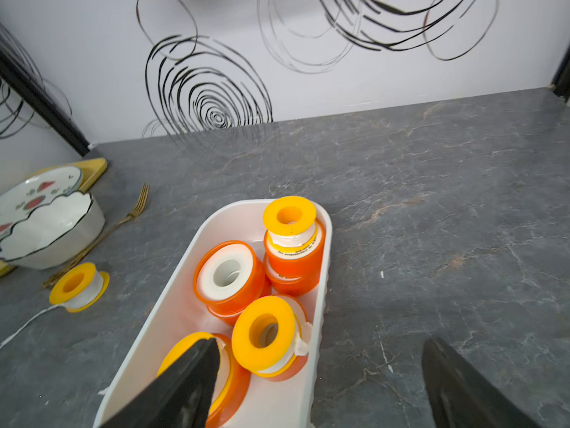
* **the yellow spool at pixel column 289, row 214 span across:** 5.8 centimetres
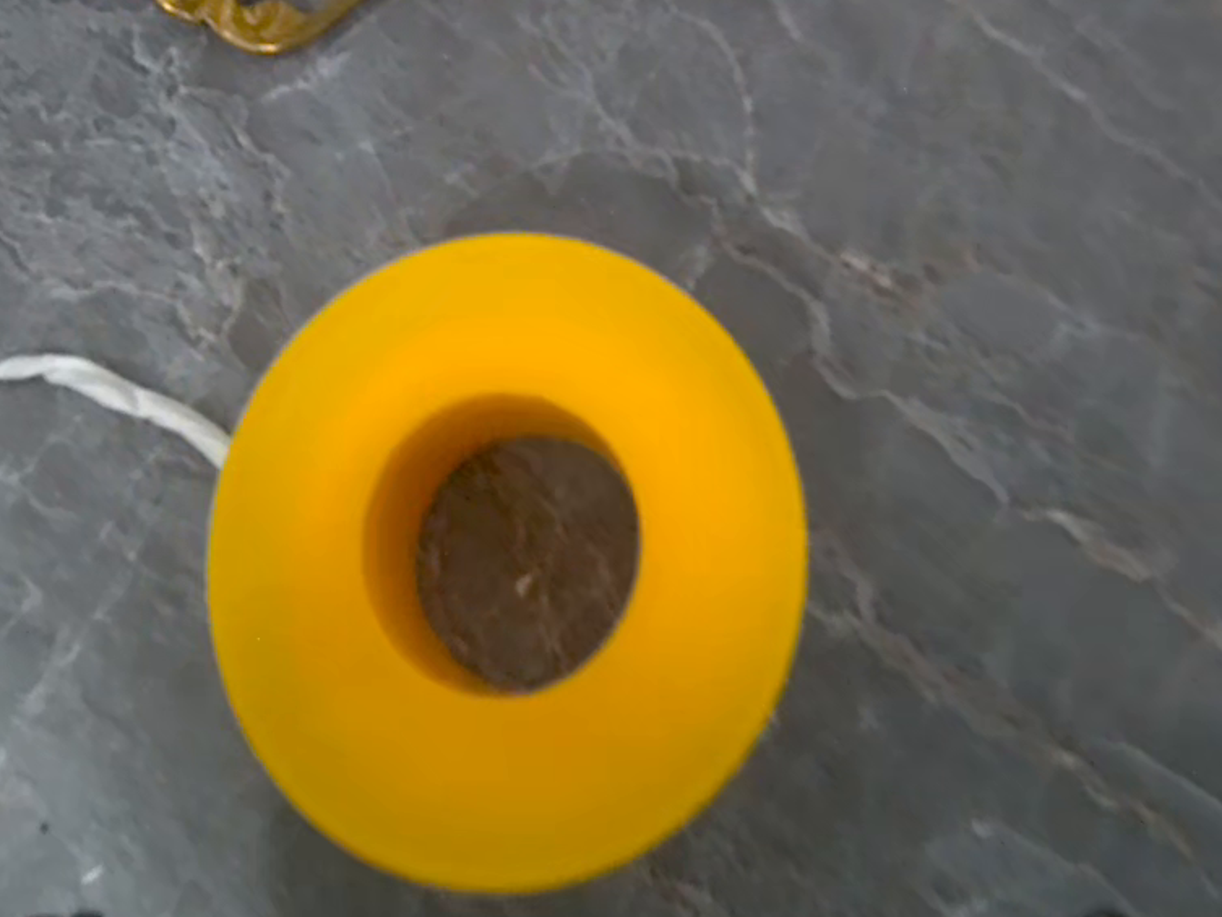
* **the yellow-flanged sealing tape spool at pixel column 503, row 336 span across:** 5.7 centimetres
